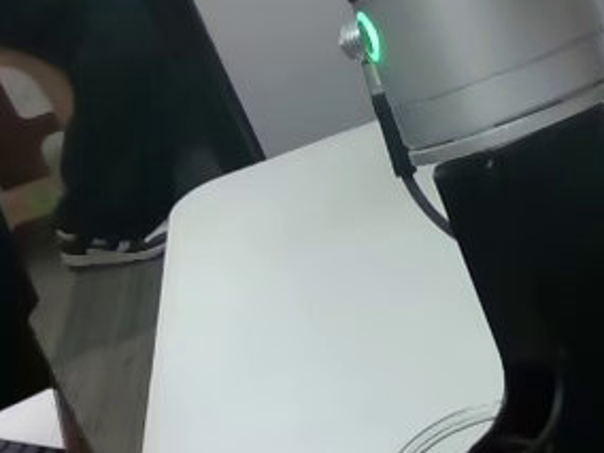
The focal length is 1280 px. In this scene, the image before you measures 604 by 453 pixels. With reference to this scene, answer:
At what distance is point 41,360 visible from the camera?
1024mm

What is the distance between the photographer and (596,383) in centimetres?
31.1

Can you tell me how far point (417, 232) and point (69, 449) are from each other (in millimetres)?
431

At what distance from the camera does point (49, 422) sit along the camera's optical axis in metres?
0.99

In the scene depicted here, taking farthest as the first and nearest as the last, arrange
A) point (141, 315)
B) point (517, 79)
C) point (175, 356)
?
point (141, 315), point (175, 356), point (517, 79)

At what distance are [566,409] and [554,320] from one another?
0.02 m

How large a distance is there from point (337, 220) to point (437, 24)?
0.38 m

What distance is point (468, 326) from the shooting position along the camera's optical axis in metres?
0.55

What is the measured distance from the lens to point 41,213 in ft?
8.79

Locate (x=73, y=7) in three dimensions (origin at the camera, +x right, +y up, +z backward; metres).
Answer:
(-0.373, 0.359, -2.221)

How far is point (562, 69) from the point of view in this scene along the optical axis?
29.8cm

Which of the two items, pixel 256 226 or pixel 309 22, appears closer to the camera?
pixel 256 226

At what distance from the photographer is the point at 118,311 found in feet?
7.26

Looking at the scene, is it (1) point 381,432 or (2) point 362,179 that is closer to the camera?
(1) point 381,432

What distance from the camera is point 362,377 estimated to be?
1.805ft

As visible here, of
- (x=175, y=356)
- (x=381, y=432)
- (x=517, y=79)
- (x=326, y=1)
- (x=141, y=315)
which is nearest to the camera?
(x=517, y=79)

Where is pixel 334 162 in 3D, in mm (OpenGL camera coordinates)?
(19, 36, -733)

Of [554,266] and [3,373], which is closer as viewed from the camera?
[554,266]

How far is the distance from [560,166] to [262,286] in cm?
35.9

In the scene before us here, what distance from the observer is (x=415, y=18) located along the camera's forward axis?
30.0 cm

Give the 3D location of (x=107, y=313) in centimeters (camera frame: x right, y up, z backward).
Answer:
(-32.6, -14.9, -222.1)

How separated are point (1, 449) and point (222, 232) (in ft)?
1.04

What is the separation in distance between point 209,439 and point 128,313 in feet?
5.43
